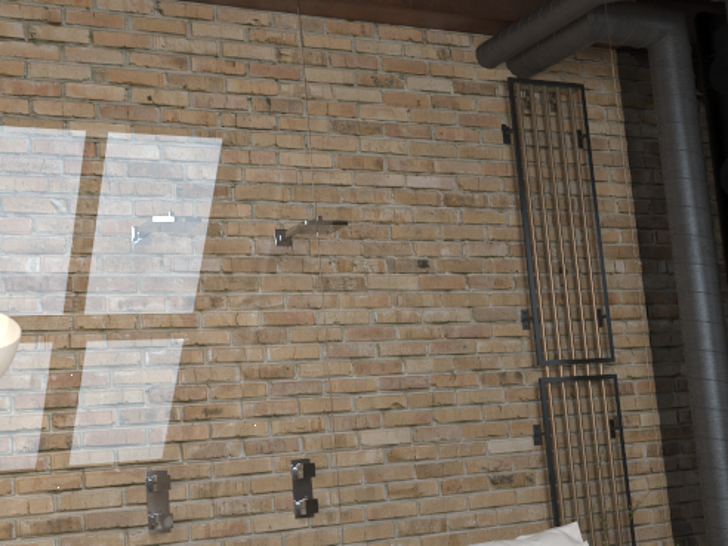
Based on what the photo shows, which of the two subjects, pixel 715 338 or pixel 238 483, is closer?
pixel 238 483

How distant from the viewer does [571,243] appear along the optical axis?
5137 millimetres

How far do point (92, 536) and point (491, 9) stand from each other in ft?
8.26

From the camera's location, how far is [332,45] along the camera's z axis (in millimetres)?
4811

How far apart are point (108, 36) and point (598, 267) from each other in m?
2.07

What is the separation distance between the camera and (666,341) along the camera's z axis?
645 cm

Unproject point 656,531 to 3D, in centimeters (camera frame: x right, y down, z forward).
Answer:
(115, 102, 506)

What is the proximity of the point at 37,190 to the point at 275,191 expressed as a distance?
0.81m

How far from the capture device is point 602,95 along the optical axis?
5.35 metres

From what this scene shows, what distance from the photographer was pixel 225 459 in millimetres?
4336

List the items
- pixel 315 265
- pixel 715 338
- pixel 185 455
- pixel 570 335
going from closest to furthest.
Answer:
pixel 185 455 < pixel 315 265 < pixel 570 335 < pixel 715 338

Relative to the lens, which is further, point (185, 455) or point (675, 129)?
point (675, 129)

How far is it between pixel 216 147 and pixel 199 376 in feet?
2.59

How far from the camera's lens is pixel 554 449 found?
4.92m

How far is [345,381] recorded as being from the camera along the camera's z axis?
4.58 meters

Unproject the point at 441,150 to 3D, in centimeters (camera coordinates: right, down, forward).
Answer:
(29, -46, 494)

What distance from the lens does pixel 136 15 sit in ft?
14.7

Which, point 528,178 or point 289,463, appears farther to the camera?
point 528,178

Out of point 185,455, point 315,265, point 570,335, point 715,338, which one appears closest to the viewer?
point 185,455

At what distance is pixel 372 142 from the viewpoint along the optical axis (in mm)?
4813

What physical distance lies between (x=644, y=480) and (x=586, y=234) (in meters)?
1.00

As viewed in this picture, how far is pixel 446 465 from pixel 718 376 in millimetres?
1742

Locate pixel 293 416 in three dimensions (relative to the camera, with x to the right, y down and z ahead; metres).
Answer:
(-0.24, 0.49, 4.47)
